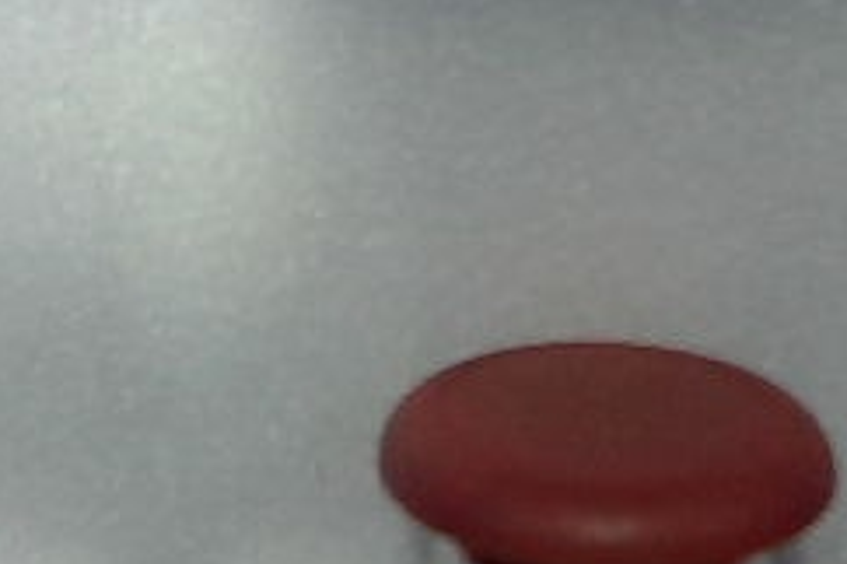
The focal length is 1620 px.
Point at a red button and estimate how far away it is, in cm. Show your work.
Pixel: (593, 471)
Edge pixels: (383, 472), (834, 472)
Size in pixels = 834 - 383 = 451 px
True size ≈ 3.8 cm
Distance = focal length × true size / size in pixels = 1620 × 3.8 / 451 = 13.6 cm
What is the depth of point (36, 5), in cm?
15.5
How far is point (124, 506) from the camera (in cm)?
16.2
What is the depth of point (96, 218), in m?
0.158
